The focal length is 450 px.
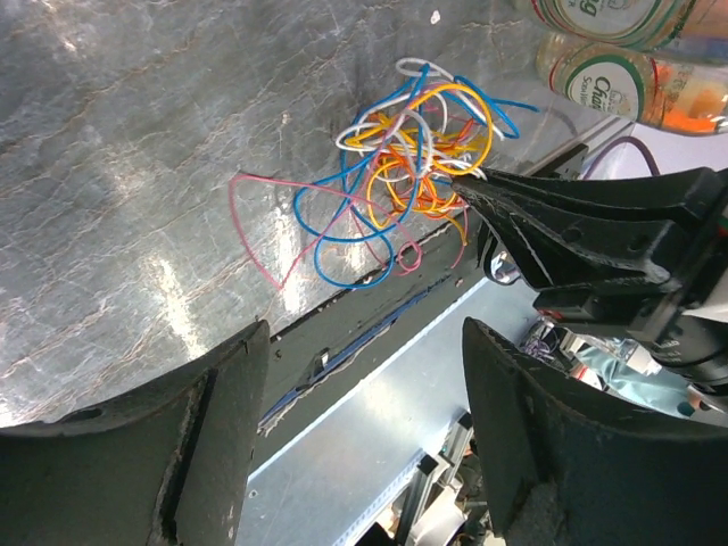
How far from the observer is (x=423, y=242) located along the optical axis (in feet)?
1.105

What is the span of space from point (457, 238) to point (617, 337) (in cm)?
18.9

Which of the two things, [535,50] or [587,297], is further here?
[535,50]

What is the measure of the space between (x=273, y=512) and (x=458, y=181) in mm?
324

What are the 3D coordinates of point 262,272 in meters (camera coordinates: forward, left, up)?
(0.222, 0.054, 0.001)

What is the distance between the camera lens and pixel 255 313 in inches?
9.26

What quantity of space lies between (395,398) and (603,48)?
0.358 metres

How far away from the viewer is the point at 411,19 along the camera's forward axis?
20.8cm

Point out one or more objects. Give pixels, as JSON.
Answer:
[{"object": "cables", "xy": [412, 146]}]

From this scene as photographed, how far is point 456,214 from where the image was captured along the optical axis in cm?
35.4

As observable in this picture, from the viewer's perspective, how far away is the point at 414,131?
8.93 inches

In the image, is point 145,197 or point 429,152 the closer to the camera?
point 145,197

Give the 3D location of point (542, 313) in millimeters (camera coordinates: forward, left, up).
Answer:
(251, -96, -22)

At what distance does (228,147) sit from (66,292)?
7.7 cm

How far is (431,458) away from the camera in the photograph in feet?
2.425

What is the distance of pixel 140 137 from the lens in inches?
5.71

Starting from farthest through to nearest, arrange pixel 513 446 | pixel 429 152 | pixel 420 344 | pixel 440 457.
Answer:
pixel 440 457, pixel 420 344, pixel 429 152, pixel 513 446

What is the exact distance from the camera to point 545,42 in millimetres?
308
